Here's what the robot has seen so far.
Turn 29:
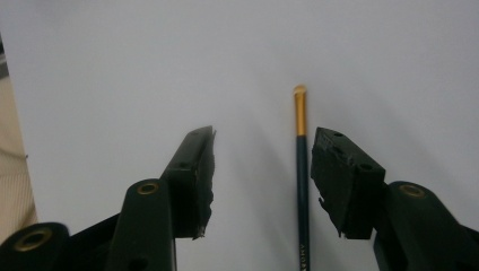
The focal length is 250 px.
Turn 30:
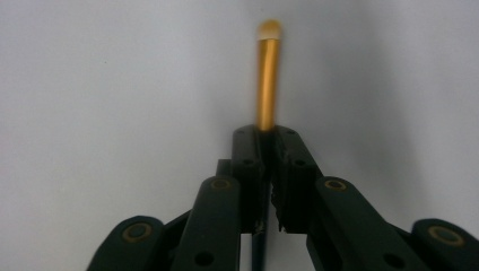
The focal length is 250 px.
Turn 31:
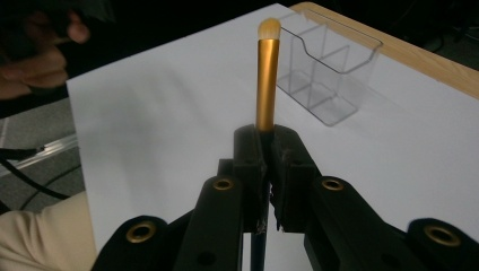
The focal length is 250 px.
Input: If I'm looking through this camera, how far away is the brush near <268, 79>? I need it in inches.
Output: That's 3.2 inches.
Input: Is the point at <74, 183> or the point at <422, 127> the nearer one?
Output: The point at <422, 127> is the nearer one.
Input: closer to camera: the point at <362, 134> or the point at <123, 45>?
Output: The point at <362, 134>.
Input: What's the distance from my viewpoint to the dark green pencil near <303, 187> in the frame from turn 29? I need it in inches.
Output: It's roughly 6.5 inches from the lens.
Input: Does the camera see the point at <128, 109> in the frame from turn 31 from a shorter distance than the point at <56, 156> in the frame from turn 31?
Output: Yes
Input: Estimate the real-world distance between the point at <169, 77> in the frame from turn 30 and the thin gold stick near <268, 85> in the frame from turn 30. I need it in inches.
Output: My estimate is 1.6 inches.
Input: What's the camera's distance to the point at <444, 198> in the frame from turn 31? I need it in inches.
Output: Around 9.9 inches.
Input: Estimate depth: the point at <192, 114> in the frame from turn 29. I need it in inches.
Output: Depth: 7.8 inches.
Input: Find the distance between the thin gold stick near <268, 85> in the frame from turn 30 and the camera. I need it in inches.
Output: 4.0 inches, roughly.
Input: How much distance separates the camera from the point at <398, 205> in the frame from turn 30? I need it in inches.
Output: That's 4.6 inches.
